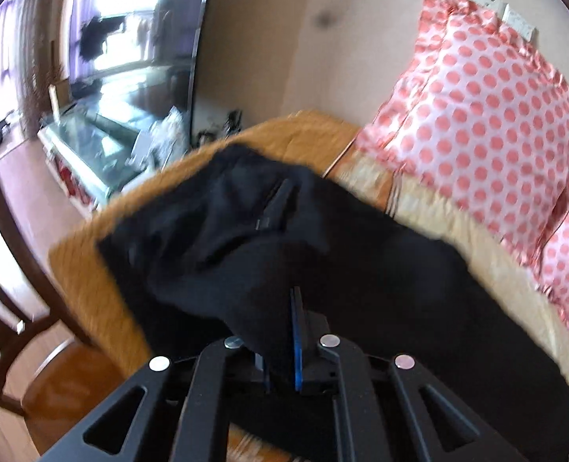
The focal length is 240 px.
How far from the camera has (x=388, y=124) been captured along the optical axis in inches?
16.96

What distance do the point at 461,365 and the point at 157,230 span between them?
11.20 inches

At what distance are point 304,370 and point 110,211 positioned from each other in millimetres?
229

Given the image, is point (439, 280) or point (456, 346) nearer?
point (456, 346)

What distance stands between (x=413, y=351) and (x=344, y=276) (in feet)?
0.273

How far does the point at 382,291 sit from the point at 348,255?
0.040 metres

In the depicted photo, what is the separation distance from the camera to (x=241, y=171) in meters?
0.235

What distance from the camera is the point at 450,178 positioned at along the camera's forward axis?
1.185 ft

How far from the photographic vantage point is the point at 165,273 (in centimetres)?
15.3

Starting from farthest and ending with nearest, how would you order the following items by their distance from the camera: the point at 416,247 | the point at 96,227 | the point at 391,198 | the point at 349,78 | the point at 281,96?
the point at 281,96 → the point at 349,78 → the point at 391,198 → the point at 416,247 → the point at 96,227

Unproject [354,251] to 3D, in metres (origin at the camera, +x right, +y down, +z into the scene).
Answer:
(0.057, 0.017, 0.193)

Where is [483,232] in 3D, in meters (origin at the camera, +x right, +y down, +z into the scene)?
(0.382, 0.002, 0.349)

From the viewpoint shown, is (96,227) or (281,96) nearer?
(96,227)

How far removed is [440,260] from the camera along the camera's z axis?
0.216m

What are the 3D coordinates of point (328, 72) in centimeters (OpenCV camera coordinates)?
(10.8, -39.0, 49.5)

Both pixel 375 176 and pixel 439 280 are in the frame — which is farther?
pixel 375 176

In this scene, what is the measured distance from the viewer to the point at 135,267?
0.153 meters

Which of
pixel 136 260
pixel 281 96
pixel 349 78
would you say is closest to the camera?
pixel 136 260

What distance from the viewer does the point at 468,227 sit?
34.1 cm

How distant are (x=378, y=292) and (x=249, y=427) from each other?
0.441 feet

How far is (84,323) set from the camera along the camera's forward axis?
12.6 centimetres

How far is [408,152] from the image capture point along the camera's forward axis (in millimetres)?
398

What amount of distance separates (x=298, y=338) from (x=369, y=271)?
124 millimetres
